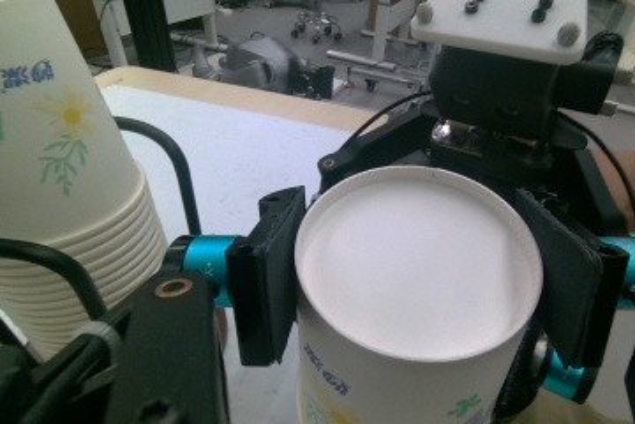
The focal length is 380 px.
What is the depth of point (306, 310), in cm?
8.0
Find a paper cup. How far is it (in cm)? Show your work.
Position in the image: (418, 269)
Opposite edges: (300, 295), (538, 295)
Apparent size = 538 - 300 = 238 px
Physical size ~ 4.9 cm
Distance = focal length * physical size / apparent size = 380 * 4.9 / 238 = 7.8 cm
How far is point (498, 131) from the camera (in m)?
0.151
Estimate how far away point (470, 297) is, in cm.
7.9
